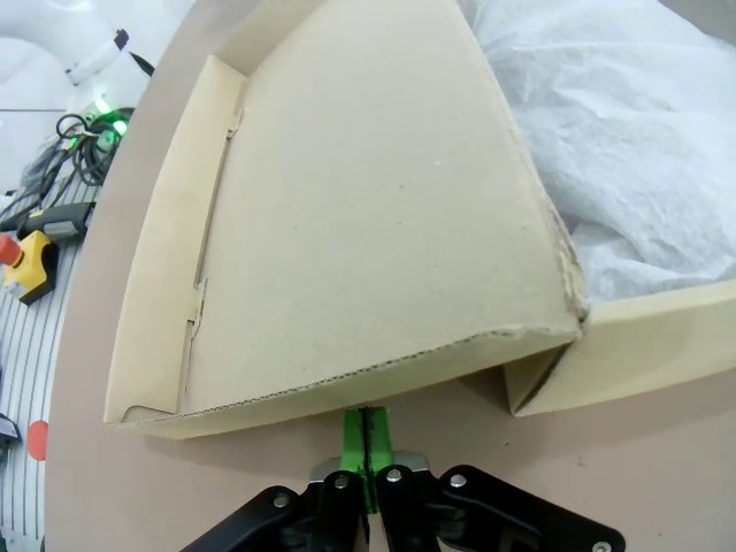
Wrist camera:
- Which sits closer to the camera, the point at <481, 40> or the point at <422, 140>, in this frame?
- the point at <422, 140>
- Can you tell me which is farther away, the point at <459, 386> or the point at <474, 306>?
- the point at <459, 386>
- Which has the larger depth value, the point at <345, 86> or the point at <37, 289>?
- the point at <37, 289>
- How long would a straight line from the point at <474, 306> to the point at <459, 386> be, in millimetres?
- 118 mm
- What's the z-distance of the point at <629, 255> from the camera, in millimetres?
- 122 mm
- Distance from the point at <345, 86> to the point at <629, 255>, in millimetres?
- 144 mm
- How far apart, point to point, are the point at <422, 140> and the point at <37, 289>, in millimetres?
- 612 mm
